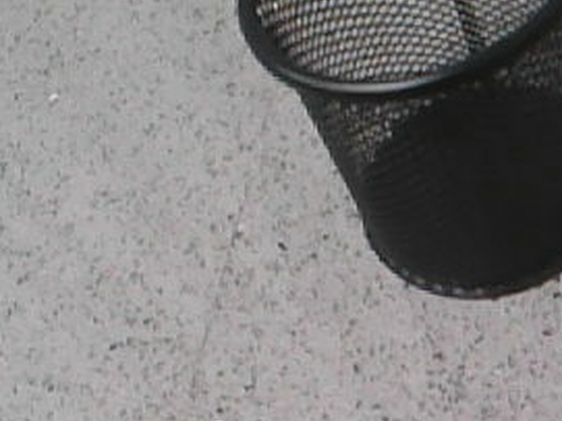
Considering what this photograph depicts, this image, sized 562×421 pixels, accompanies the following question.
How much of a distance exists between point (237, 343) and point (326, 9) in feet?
0.34

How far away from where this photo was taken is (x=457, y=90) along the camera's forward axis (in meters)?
0.22

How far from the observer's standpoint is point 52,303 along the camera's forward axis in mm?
350

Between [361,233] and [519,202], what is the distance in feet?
0.23

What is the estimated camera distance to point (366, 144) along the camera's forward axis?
0.24 meters

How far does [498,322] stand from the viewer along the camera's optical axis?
284 mm

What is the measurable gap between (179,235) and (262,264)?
0.04 m

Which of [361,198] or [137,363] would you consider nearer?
[361,198]

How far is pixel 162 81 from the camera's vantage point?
0.40 metres

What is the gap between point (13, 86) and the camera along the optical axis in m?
0.43

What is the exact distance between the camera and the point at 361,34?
30.4cm

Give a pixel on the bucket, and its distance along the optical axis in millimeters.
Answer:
(451, 79), 216 millimeters

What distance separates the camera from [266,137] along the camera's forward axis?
36.1cm

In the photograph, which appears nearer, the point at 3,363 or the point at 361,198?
the point at 361,198

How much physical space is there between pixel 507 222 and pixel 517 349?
0.04m

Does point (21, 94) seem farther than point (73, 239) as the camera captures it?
Yes

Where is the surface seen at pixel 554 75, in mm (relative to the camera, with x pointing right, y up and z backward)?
(64, 32, -235)

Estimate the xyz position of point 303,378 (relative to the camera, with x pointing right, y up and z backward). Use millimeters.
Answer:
(7, -49, -298)
